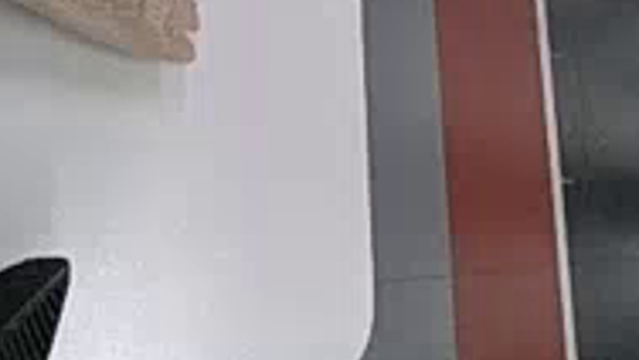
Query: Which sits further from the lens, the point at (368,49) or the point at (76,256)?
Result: The point at (368,49).
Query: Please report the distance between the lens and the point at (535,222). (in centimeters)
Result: 270 centimeters.
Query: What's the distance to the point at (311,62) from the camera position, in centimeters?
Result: 39 centimeters.
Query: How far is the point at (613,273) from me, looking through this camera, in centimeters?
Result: 337 centimeters.
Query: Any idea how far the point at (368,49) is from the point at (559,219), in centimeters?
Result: 136 centimeters.
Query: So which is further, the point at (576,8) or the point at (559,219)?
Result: The point at (576,8).
